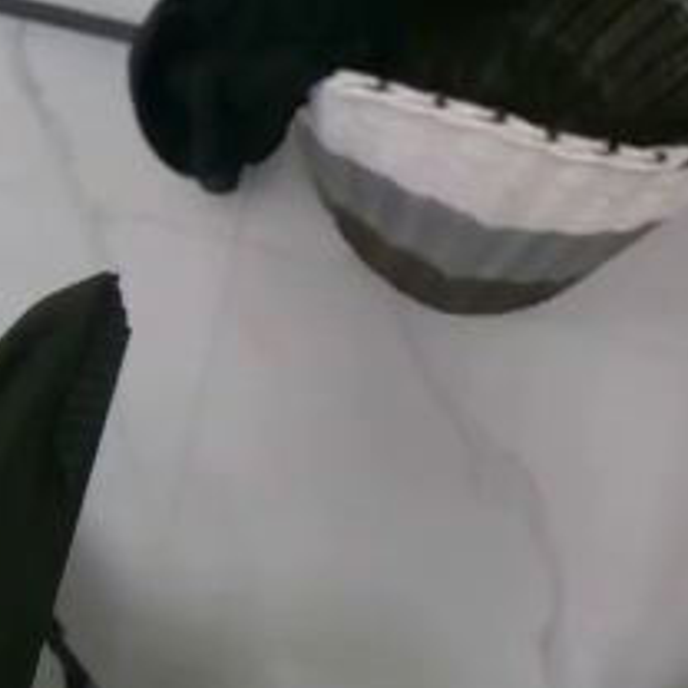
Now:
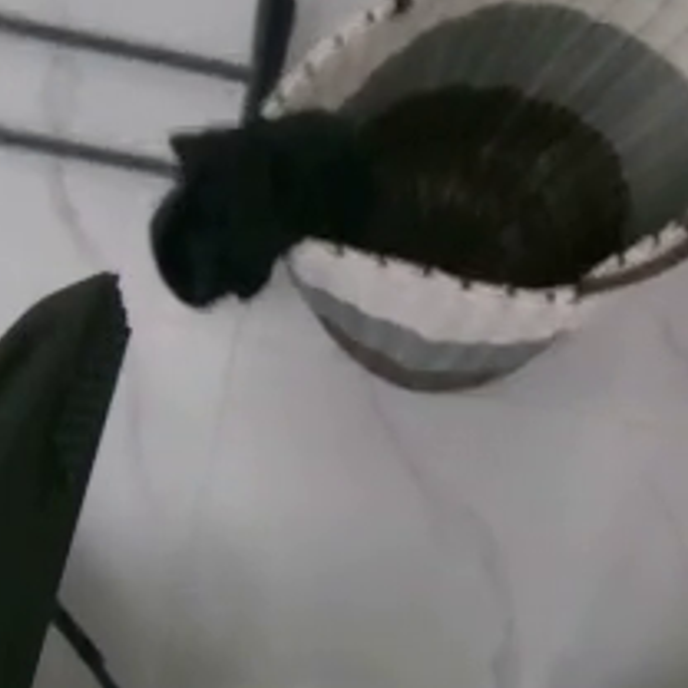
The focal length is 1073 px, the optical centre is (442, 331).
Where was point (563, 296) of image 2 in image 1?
[677, 156]
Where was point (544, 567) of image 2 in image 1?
[598, 525]
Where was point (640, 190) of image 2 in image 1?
out of view
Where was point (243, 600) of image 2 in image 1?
[238, 559]
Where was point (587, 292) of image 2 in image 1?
out of view
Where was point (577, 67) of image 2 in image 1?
out of view
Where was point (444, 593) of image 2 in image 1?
[481, 555]
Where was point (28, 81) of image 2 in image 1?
out of view
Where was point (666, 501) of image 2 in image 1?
out of view
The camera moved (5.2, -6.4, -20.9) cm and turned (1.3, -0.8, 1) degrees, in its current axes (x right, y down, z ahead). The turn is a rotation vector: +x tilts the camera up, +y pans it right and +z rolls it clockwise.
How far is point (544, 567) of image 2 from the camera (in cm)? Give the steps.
Same point in image 1: (598, 525)
Lens distortion: small
Without the rotation = (598, 525) rotated by (-1.3, 0.8, -1) degrees = (618, 548)
Shift in x = 618 − 544 = 74 px
Pixels from centre = 618 − 442 = 176 px
Depth = (focal length × move right − pixels from centre × move ahead) ÷ shift = (1073 × 5.2 − 176 × (-20.9)) ÷ 74 = (5579.6 − (-3678.4)) ÷ 74 = 9258 ÷ 74 = 125.1 cm
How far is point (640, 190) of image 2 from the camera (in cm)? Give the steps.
Same point in image 1: out of view, so can't triangulate
Depth ≈ 119.0 cm
